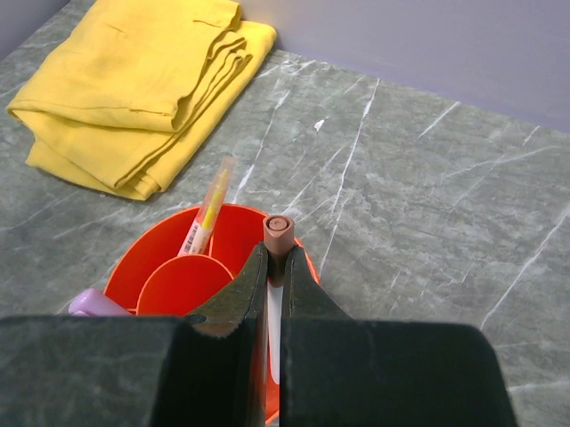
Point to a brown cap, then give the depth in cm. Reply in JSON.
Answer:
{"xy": [279, 229], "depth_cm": 13.4}

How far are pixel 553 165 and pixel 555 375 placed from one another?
0.622 ft

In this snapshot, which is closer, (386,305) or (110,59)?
(386,305)

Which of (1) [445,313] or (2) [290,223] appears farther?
(1) [445,313]

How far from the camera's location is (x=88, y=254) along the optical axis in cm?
35.7

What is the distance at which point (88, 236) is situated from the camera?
368 millimetres

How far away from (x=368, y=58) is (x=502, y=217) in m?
0.227

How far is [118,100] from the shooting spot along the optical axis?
1.301 ft

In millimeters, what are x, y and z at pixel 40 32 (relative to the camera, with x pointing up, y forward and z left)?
(284, 549, 397)

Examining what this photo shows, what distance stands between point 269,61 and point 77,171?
0.262 meters

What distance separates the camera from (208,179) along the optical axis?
0.379 metres

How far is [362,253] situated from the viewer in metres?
0.319

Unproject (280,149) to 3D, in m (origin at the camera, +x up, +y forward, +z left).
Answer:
(0.067, 0.383, 0.011)

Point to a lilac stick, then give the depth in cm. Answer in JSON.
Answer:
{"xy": [94, 304], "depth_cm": 20.8}

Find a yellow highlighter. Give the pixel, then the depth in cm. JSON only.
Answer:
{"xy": [207, 213], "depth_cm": 22.8}

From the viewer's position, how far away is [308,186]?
35.8 cm

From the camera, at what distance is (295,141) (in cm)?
38.5

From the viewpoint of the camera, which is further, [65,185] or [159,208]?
[65,185]

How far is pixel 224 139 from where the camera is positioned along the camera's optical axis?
0.400 metres

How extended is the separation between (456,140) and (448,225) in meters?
0.097
